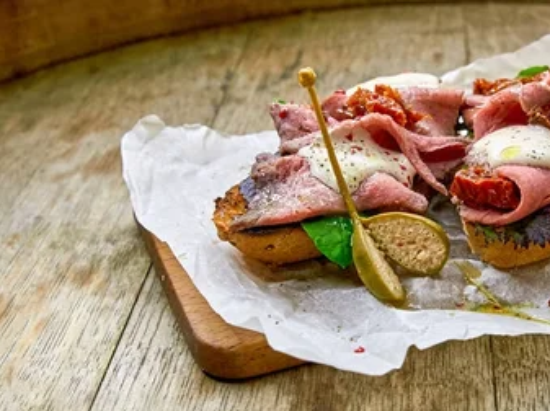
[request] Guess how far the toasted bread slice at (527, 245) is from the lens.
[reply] The camera is 497 mm from the toasted bread slice at (527, 245).
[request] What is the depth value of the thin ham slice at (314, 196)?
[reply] Roughly 499 mm.
